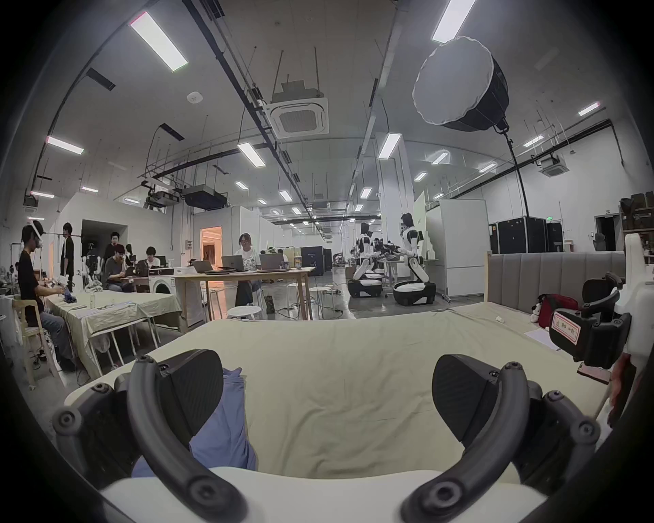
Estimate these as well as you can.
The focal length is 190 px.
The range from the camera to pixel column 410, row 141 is 592.5 centimetres.
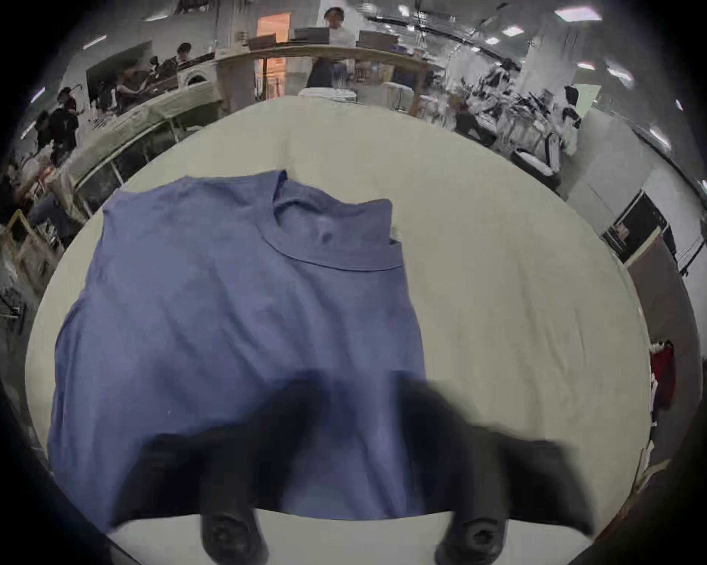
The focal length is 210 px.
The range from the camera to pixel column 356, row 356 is 13.5 centimetres.
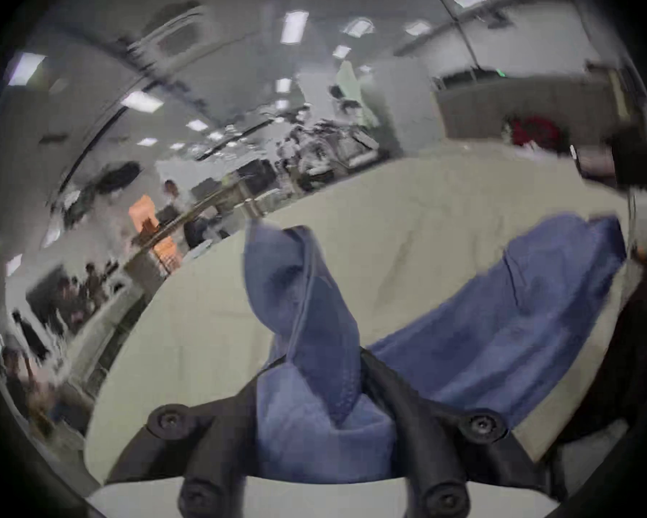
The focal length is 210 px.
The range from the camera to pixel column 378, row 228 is 45.0 centimetres.
